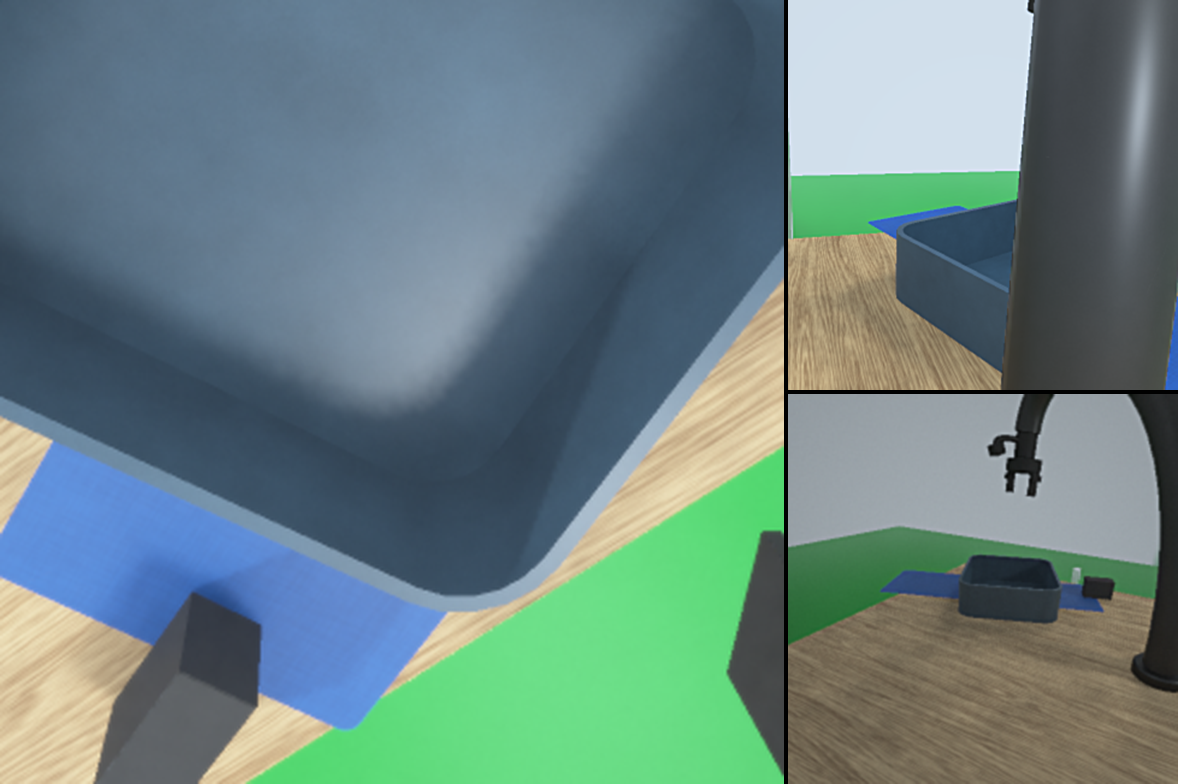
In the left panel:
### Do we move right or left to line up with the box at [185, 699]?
left

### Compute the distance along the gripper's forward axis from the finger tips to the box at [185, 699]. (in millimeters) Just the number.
213

